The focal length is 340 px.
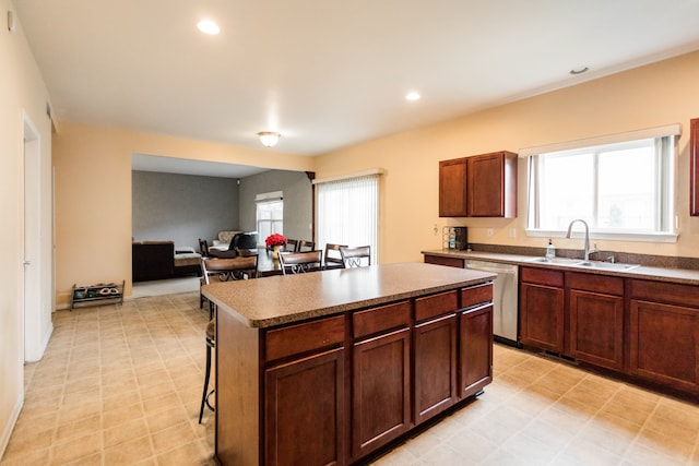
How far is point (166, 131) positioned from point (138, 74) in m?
2.11

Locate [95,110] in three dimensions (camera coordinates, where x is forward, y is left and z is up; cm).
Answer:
(429, 316, 152)

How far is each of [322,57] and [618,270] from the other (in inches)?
116

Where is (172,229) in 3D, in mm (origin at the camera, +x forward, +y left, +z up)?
(9914, 5102, 94)

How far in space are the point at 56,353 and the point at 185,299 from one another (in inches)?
87.4

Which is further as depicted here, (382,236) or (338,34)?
(382,236)

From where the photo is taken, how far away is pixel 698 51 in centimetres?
269

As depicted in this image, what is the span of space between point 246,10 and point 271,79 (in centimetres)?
110

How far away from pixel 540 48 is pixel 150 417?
389cm

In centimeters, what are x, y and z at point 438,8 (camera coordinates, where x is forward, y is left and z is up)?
(223, -58, 146)

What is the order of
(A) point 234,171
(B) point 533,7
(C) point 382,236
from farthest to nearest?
1. (A) point 234,171
2. (C) point 382,236
3. (B) point 533,7

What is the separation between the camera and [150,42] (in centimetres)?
267

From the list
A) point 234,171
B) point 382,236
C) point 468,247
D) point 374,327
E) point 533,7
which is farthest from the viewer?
point 234,171

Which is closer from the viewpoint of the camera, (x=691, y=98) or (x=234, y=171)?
(x=691, y=98)

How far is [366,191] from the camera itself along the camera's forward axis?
5.90 metres

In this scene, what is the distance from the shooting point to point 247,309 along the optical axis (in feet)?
4.86

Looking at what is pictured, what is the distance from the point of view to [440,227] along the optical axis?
4.66m

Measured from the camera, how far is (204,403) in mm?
2234

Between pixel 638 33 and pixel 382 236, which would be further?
pixel 382 236

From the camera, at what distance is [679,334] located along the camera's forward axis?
242 centimetres

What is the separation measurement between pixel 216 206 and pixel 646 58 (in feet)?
33.7

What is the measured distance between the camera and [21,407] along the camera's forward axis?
2.30 m

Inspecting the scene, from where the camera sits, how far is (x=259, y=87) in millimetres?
3578
